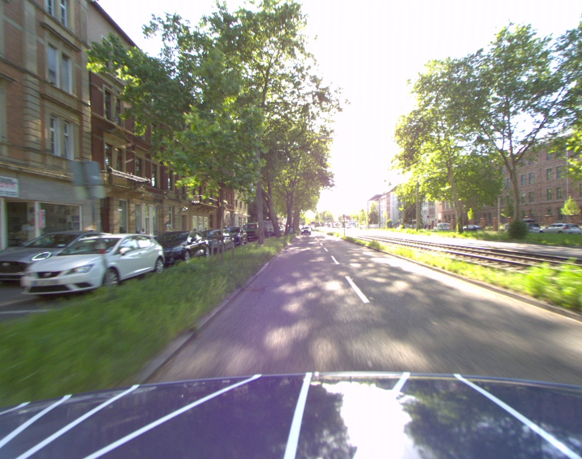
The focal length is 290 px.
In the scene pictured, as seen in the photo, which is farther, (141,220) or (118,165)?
(141,220)

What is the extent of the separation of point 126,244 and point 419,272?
9.30 metres

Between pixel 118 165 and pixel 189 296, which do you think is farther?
pixel 118 165

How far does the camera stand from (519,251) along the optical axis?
55.4 ft

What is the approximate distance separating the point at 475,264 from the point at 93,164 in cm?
2189

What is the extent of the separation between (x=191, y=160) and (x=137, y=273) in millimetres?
3996

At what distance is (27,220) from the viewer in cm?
1477

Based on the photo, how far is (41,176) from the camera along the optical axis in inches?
567

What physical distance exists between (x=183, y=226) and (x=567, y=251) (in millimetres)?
33080

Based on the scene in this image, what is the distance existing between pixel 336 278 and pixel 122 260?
6.15 m

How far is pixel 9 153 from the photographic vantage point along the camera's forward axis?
13.6 m

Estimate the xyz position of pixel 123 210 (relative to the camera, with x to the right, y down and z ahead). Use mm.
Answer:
(-12229, -1347, 22121)

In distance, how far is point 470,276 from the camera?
7437 mm

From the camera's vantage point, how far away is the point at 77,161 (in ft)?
56.0

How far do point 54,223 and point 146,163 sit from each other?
9.18 m

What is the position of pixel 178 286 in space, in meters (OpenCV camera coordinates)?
(-2.58, 1.34, 6.92)

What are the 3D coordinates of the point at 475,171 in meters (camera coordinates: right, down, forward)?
(22.76, -7.13, 33.84)

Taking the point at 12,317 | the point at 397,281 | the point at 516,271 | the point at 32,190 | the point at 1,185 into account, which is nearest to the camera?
the point at 12,317

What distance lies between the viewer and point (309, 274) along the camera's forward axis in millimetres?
10018

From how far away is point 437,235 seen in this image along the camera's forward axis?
40047mm

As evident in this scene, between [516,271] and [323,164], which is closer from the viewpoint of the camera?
[516,271]

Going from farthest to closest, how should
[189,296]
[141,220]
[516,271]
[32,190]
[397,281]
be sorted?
[141,220]
[32,190]
[516,271]
[397,281]
[189,296]

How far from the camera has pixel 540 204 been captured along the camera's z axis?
52783 mm
